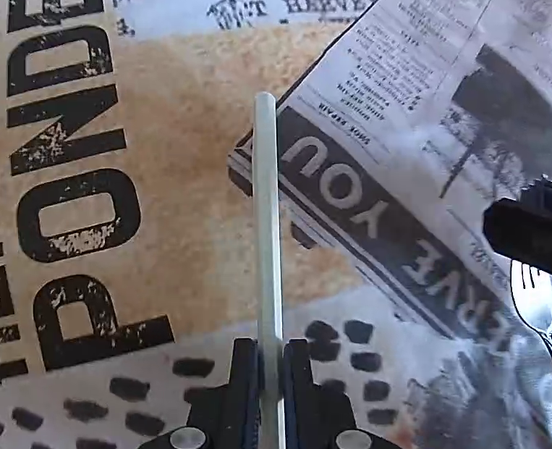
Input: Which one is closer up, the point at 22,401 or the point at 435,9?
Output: The point at 22,401.
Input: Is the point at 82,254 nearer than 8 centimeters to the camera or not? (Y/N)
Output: N.
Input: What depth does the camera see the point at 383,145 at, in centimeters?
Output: 16.2 centimeters.
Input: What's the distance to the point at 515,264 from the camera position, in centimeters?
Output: 16.1 centimeters.
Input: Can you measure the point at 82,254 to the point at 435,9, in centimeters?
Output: 19.5 centimeters.
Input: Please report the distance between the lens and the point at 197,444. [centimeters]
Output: 7.5 centimeters.
